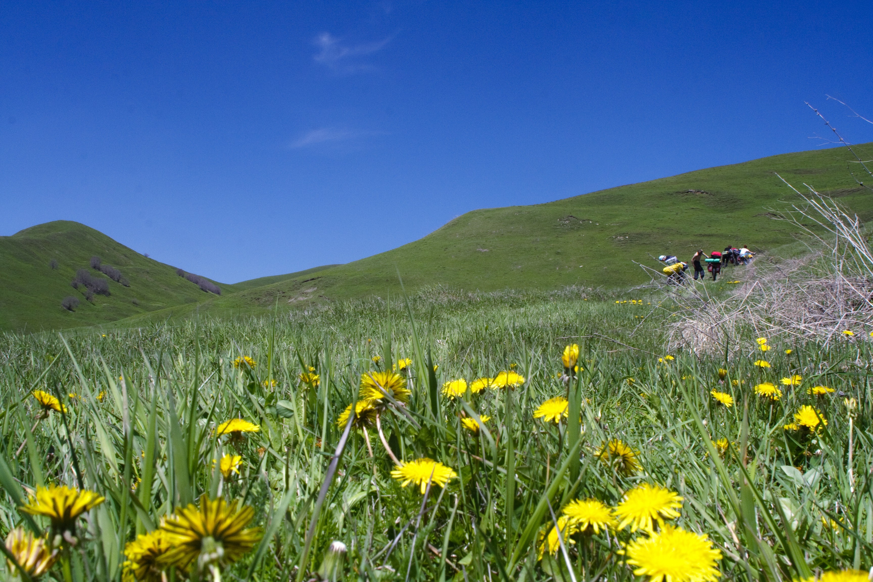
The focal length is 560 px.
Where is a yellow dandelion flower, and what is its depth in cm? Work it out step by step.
Location: (209, 533)
Endpoints: (167, 541), (259, 528)
Span in pixels = √((259 − 167)² + (541 − 528)²) = 93 px
True span ≈ 4.1 cm
Depth = focal length × true span ÷ span in pixels = 560 × 4.1 ÷ 93 = 24.7 cm
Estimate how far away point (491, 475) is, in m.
0.279
